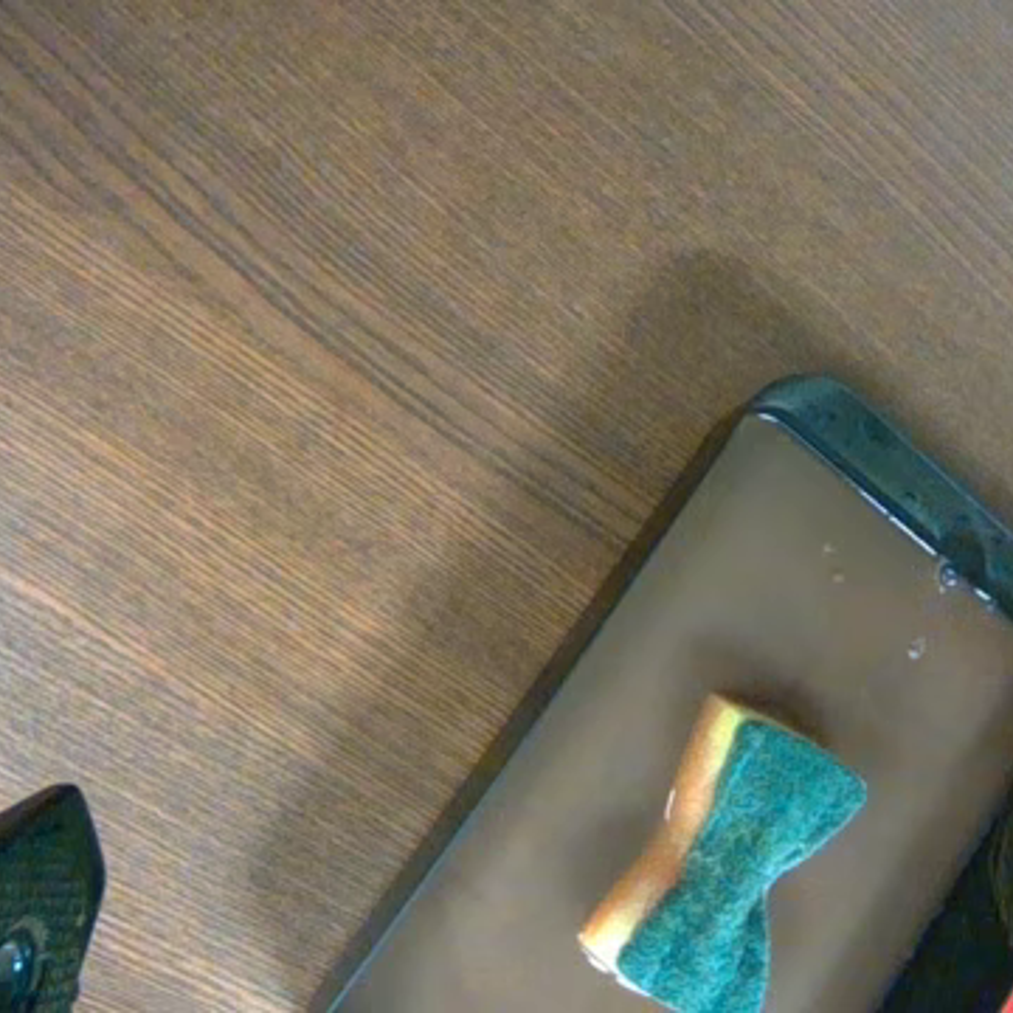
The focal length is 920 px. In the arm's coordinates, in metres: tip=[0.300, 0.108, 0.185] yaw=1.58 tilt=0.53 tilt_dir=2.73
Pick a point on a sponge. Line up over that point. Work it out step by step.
Sponge: pixel (766, 797)
Going straight down, the gripper lands at: (401, 632)
Offset right in the image ≈ 0.110 m
Offset up in the image ≈ -0.050 m
Image right, in the arm's axes = (cos(yaw), sin(yaw)) = (cos(1.58), sin(1.58)) = (-0.009, 1.000)
Image up, in the arm's axes = (-sin(yaw), cos(yaw)) = (-1.000, -0.009)
Move = offset right * image right + offset up * image up = 0.110 * (-0.009, 1.000) + (-0.050) * (-1.000, -0.009) = (0.049, 0.110) m
New position = tip + move = (0.300, 0.108) + (0.049, 0.110) = (0.349, 0.218) m
Distance to move = sqrt(0.049^2 + 0.110^2) = 0.120 m
Lined up already (within 0.02 m)? 0.120 >= 0.02, so no
